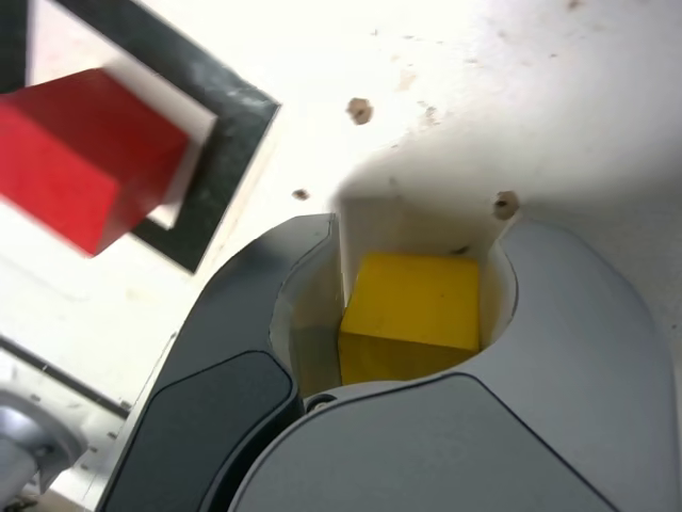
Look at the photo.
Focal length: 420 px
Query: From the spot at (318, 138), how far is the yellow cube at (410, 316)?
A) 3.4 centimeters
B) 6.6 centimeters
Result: B) 6.6 centimeters
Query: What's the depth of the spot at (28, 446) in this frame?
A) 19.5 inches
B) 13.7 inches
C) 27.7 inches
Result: B) 13.7 inches
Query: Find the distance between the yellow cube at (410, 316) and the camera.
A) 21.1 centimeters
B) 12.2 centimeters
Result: B) 12.2 centimeters
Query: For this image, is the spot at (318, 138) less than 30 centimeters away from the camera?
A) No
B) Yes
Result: B) Yes
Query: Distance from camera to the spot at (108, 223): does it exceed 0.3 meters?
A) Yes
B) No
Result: B) No
